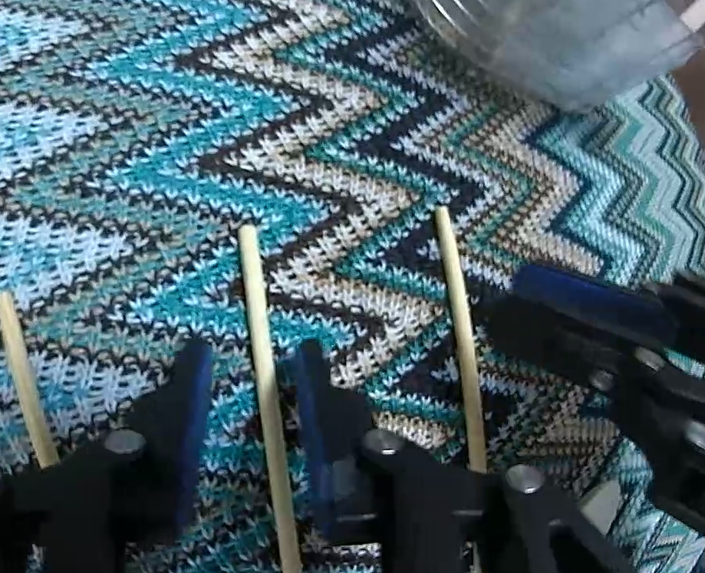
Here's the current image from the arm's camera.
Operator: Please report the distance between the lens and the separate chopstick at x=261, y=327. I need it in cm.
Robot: 13.0
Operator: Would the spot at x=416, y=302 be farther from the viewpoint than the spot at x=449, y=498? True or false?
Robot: true
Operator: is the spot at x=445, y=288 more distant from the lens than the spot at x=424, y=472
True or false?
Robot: true
